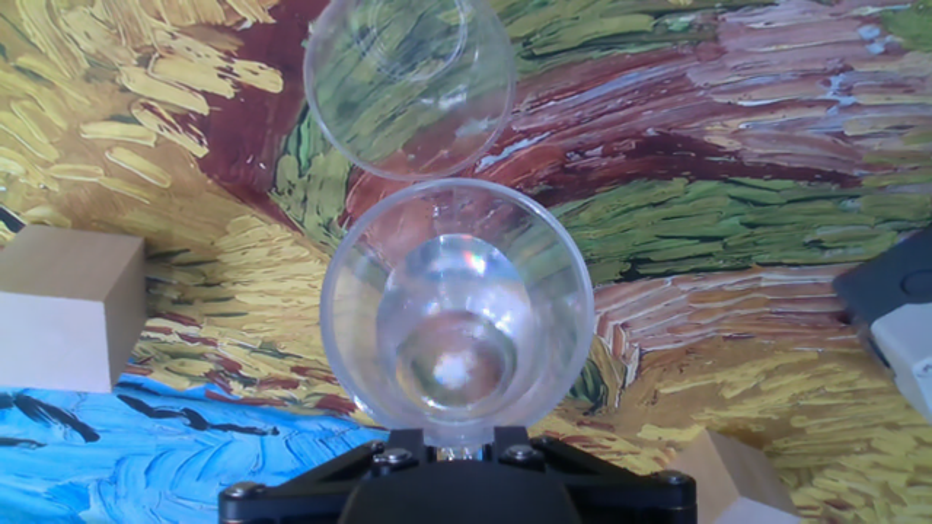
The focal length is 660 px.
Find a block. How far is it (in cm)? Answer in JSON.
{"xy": [66, 304], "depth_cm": 30.6}
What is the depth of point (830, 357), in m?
0.452
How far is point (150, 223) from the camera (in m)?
0.353
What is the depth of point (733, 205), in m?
0.382
